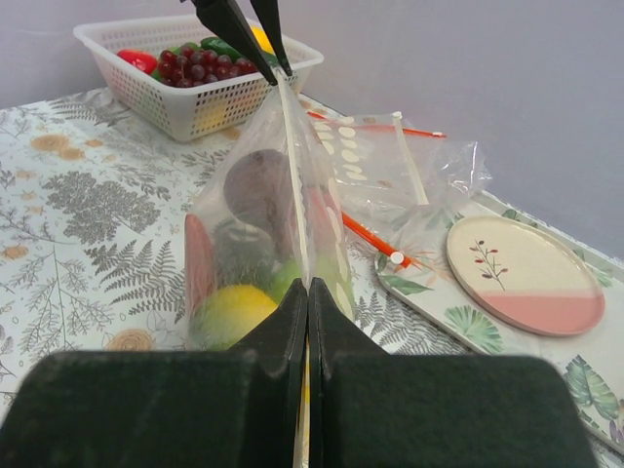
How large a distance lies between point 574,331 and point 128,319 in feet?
1.60

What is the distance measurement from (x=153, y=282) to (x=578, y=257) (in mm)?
564

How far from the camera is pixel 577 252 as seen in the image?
57.9 cm

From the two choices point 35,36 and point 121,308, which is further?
point 35,36

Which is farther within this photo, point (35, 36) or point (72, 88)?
point (72, 88)

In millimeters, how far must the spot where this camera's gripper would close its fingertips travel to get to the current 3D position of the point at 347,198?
375

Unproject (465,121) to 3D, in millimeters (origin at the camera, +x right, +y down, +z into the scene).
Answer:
(268, -205, 666)

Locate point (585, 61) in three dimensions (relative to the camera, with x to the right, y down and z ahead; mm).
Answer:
(383, -247, 531)

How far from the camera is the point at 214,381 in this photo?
0.107ft

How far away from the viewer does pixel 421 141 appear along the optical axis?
0.64 meters

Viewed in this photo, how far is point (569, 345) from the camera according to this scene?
443 mm

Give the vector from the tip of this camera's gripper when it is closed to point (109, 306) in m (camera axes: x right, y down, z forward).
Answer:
(-0.197, 0.048, 0.223)

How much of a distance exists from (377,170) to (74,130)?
45.8cm

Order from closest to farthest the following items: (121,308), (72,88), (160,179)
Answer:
(121,308), (160,179), (72,88)

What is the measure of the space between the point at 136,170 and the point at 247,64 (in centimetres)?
23.3

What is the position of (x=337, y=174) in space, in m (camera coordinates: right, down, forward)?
(0.035, -0.087, 0.522)

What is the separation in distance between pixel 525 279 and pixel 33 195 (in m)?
0.63

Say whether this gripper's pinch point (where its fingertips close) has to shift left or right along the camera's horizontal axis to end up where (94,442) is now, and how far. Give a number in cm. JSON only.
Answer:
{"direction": "left", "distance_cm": 1.6}

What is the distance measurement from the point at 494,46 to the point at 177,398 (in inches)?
27.59

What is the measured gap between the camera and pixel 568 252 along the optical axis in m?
0.55

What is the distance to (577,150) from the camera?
1.923ft

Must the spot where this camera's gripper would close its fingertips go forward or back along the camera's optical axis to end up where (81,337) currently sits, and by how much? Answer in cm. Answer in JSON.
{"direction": "forward", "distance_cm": 19.6}

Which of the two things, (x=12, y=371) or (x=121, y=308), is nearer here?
(x=12, y=371)

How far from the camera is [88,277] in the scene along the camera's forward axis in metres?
0.39

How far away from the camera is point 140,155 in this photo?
555mm

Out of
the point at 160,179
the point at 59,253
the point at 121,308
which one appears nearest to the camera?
the point at 121,308

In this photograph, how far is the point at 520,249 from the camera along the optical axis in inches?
21.40
